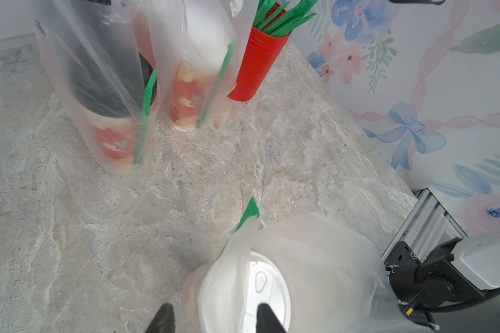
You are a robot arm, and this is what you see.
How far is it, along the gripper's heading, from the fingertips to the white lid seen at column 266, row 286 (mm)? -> I'd say 86 mm.
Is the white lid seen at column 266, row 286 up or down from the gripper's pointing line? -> It's down in the gripper's frame.
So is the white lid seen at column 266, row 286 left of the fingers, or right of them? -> I'm going with right.
